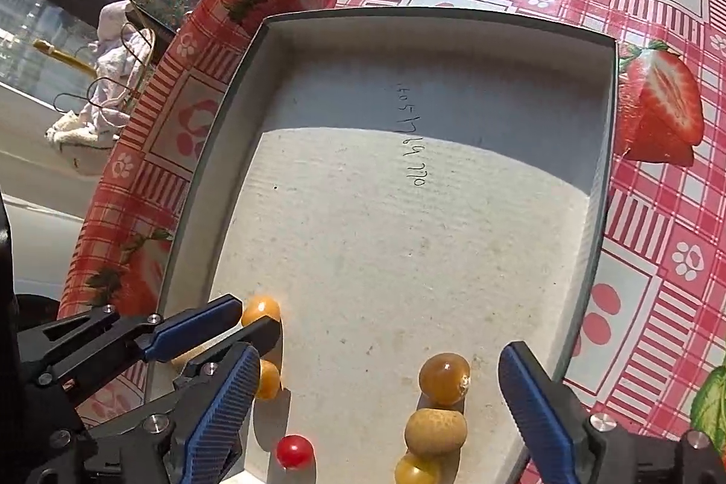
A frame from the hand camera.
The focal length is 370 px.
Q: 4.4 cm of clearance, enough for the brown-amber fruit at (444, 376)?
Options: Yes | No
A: Yes
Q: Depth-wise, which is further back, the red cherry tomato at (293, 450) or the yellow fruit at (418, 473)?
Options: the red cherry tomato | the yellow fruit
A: the red cherry tomato
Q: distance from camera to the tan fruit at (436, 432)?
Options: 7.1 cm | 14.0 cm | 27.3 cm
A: 14.0 cm
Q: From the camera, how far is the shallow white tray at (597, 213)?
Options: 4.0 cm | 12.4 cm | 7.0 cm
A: 12.4 cm
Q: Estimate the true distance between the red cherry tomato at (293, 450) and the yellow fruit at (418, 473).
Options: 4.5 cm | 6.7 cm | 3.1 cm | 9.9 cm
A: 6.7 cm
